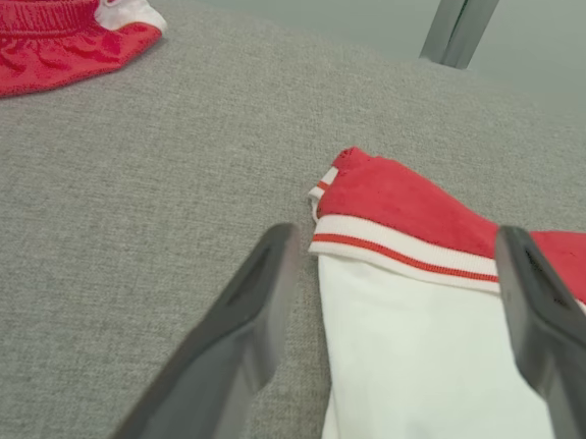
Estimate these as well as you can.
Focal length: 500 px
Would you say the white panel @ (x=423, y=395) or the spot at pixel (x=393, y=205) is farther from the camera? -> The spot at pixel (x=393, y=205)
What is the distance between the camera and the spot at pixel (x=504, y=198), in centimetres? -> Around 26.4 cm
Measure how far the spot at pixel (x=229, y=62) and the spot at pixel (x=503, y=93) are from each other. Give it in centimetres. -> Around 21.8 cm
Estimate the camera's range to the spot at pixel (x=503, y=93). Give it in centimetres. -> Around 37.8 cm
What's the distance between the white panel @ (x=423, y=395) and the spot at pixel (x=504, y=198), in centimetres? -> Around 15.0 cm
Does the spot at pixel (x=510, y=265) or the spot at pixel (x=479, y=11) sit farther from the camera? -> The spot at pixel (x=479, y=11)
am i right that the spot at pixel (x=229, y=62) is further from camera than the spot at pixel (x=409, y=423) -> Yes
